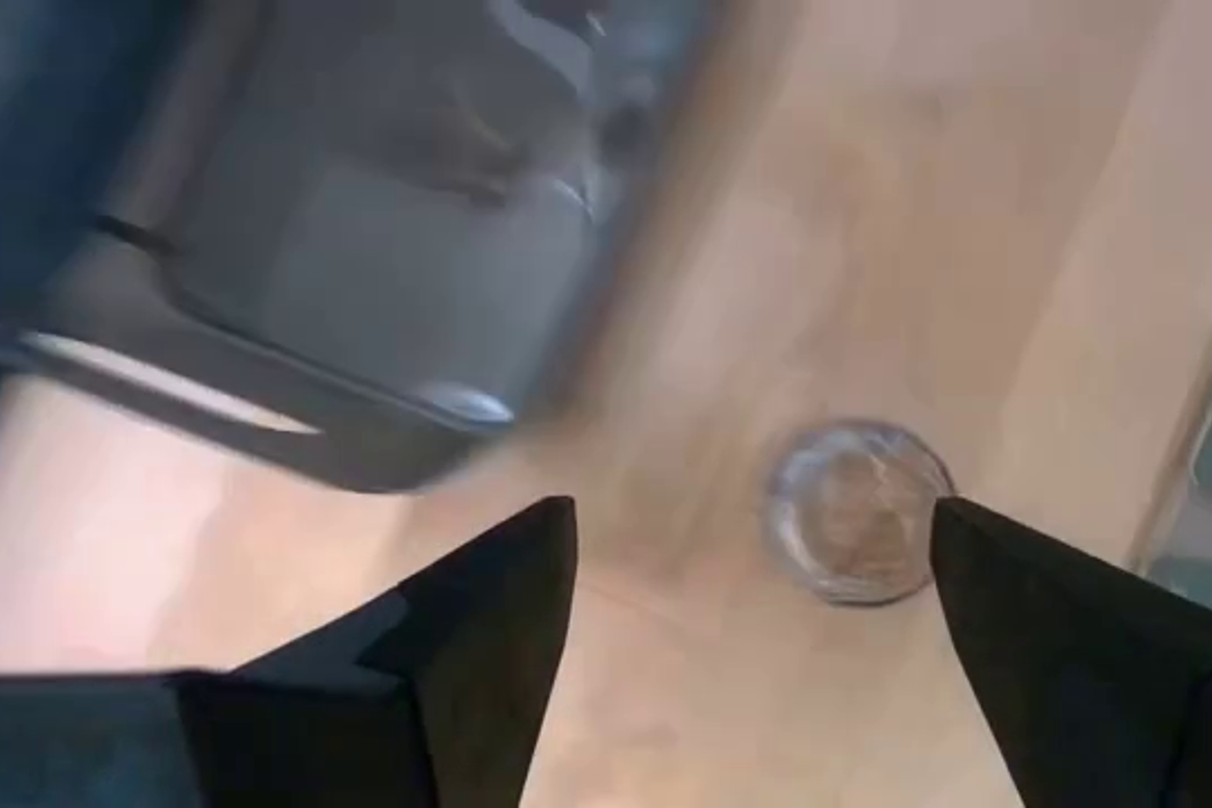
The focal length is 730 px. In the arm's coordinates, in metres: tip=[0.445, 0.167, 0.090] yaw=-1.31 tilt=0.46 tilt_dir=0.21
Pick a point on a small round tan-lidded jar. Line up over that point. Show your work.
Small round tan-lidded jar: pixel (858, 515)
Where the gripper would land: (720, 518)
Error right in the image ≈ 0.038 m
Error up in the image ≈ 0.001 m
Image right, in the arm's axes = (cos(yaw), sin(yaw)) = (cos(-1.31), sin(-1.31)) = (0.258, -0.966)
Image up, in the arm's axes = (-sin(yaw), cos(yaw)) = (0.966, 0.258)
Move = error right × image right + error up × image up = 0.038 × (0.258, -0.966) + 0.001 × (0.966, 0.258) = (0.011, -0.036) m
New position = tip + move = (0.445, 0.167) + (0.011, -0.036) = (0.456, 0.131) m
Length of the move = √(0.011² + (-0.036)²) = 0.038 m
Lined up before moving (within 0.02 m)? 0.038 ≥ 0.02, so no
